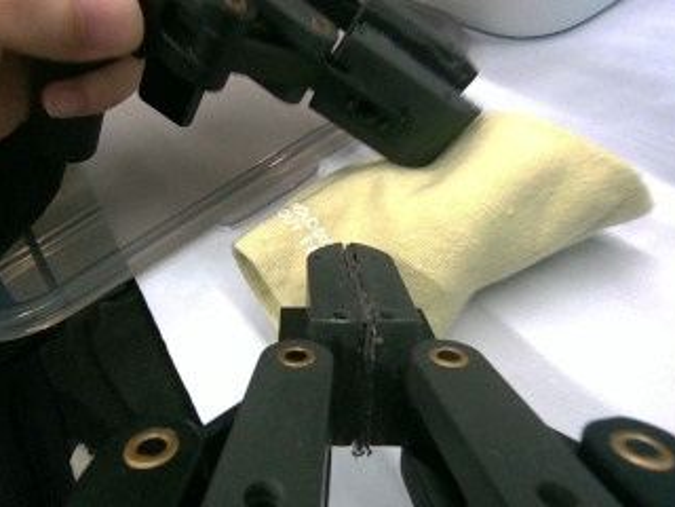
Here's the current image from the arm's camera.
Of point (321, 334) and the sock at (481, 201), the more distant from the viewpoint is the sock at (481, 201).
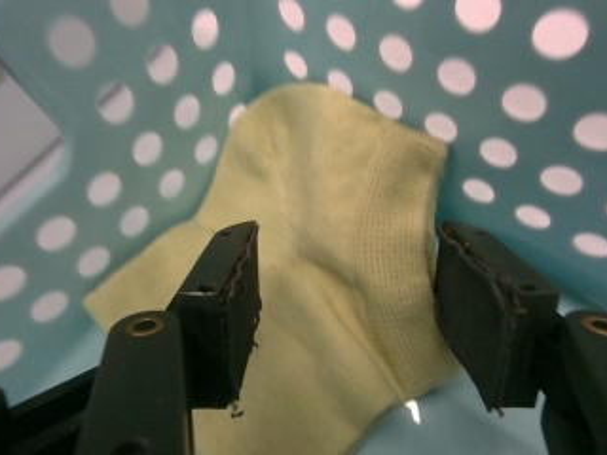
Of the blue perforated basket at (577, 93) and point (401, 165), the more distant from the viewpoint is point (401, 165).
